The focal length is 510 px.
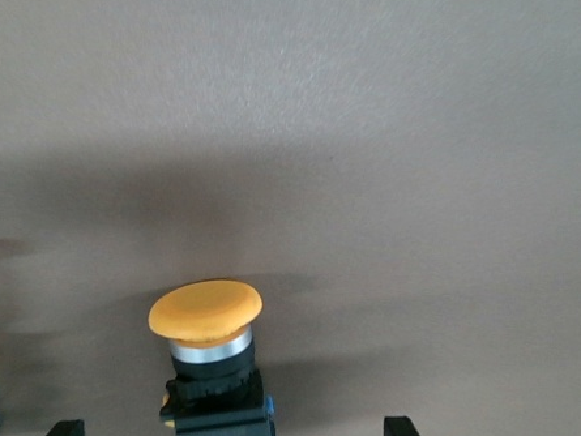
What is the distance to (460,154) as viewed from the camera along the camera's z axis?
0.193 meters

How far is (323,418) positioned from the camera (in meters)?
0.205

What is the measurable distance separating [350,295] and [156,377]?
0.272ft

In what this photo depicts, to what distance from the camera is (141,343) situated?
0.191 metres

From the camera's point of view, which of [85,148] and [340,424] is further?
[340,424]

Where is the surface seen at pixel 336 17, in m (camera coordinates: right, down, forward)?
(0.016, -0.069, 0.179)

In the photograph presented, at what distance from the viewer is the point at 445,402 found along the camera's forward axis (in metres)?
0.210

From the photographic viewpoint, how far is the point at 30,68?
169mm

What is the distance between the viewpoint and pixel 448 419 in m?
0.211

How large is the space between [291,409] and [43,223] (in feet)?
0.395

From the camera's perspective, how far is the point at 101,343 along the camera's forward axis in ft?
0.619

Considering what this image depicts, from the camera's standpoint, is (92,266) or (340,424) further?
(340,424)

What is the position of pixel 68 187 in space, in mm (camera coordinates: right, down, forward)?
(-79, -11, 177)

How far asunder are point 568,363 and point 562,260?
4.6cm

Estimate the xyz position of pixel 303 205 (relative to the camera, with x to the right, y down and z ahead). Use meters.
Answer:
(0.005, -0.004, 0.189)

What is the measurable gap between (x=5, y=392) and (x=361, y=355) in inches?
5.52

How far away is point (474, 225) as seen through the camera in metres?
0.198

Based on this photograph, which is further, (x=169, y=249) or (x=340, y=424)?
(x=340, y=424)

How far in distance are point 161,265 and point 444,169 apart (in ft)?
0.367

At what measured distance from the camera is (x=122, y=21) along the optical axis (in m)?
0.170

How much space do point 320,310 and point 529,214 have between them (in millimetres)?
89
